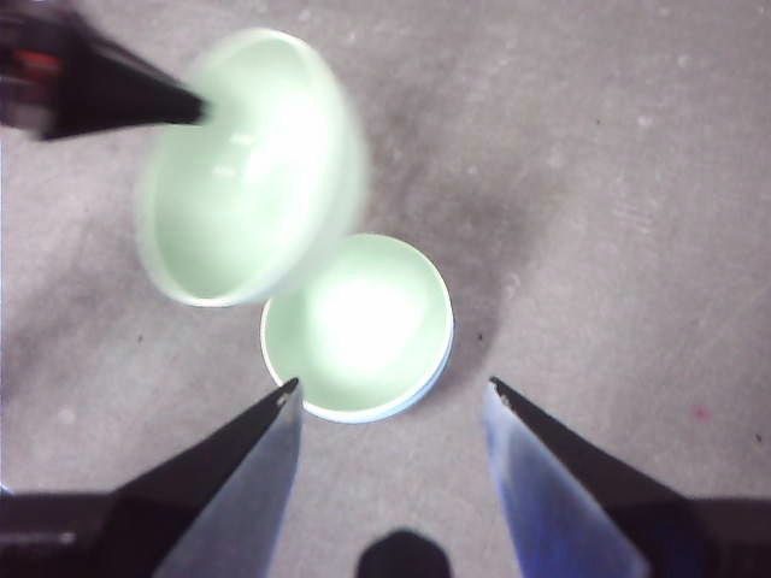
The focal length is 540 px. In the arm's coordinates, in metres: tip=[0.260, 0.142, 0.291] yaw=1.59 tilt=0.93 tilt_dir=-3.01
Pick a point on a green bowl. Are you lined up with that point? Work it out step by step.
Green bowl: pixel (253, 193)
Going straight down, the gripper lands at: (452, 537)
Offset right in the image ≈ -0.108 m
Offset up in the image ≈ 0.180 m
Image right, in the arm's axes = (cos(yaw), sin(yaw)) = (cos(1.59), sin(1.59)) = (-0.019, 1.000)
Image up, in the arm's axes = (-sin(yaw), cos(yaw)) = (-1.000, -0.019)
Move = offset right * image right + offset up * image up = -0.108 * (-0.019, 1.000) + 0.180 * (-1.000, -0.019) = (-0.178, -0.111) m
Goal = tip + move = (0.260, 0.142) + (-0.178, -0.111) = (0.082, 0.031) m
Distance to move = sqrt((-0.178)^2 + (-0.111)^2) = 0.210 m
Lined up (within 0.02 m)? 0.210 >= 0.02, so no
